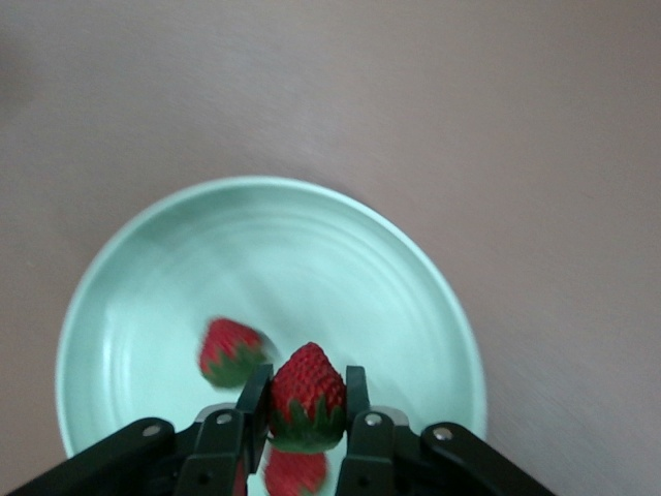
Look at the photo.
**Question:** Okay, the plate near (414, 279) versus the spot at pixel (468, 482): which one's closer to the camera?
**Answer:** spot at pixel (468, 482)

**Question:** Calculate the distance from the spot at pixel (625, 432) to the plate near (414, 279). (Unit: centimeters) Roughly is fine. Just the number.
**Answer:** 12

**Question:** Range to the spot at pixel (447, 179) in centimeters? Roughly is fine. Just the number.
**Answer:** 20

